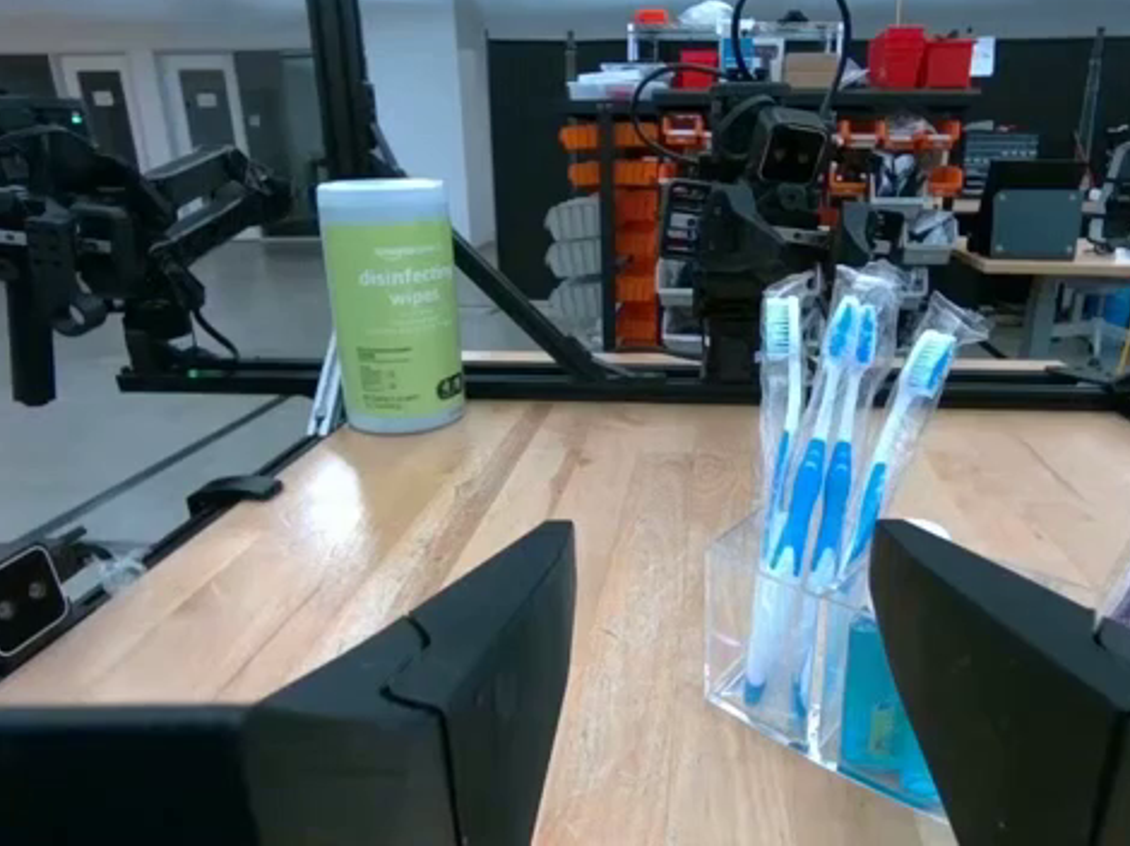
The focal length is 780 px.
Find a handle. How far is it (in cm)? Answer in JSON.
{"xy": [806, 481], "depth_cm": 33.7}
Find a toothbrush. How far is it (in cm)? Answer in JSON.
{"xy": [919, 385], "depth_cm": 34.2}
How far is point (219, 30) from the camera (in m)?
4.785
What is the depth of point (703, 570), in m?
0.462
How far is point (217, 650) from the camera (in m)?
0.389
